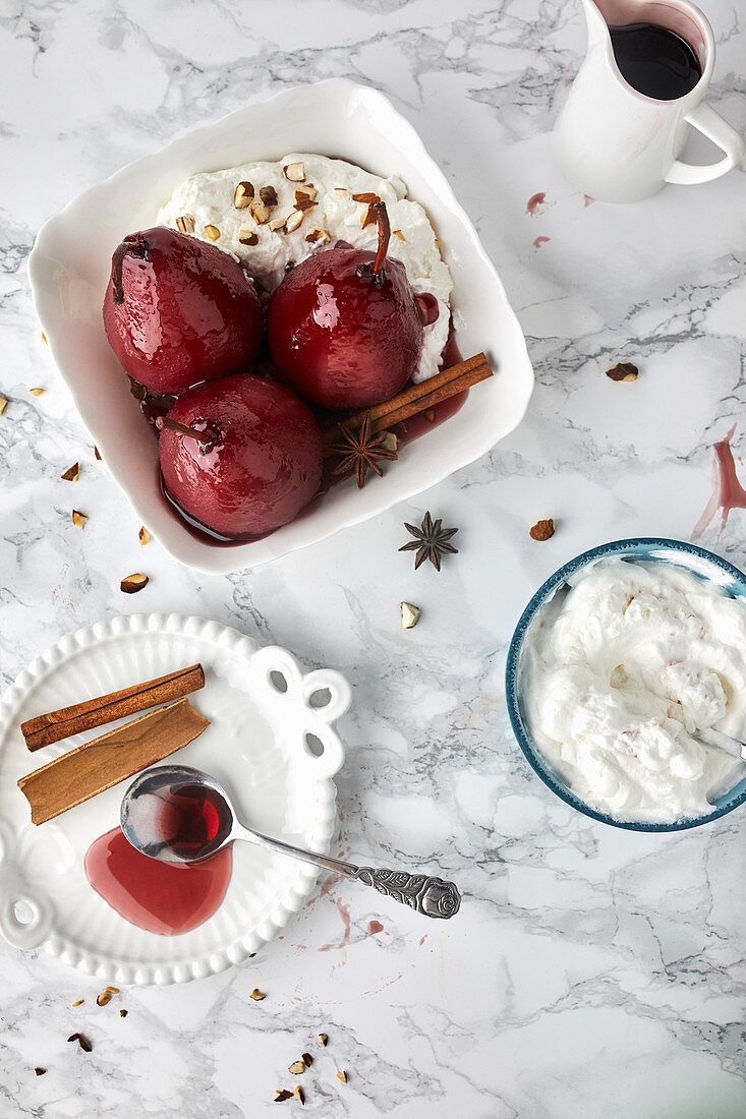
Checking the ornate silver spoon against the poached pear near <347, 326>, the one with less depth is the poached pear.
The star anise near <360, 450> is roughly 3 cm across.
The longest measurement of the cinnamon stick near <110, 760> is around 9 cm.
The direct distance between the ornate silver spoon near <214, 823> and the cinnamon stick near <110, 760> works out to 6 cm.
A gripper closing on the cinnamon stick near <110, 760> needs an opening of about 2 cm.
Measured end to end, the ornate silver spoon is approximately 16 cm.
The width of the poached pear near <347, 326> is 6 cm.
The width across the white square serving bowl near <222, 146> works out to 19 cm.
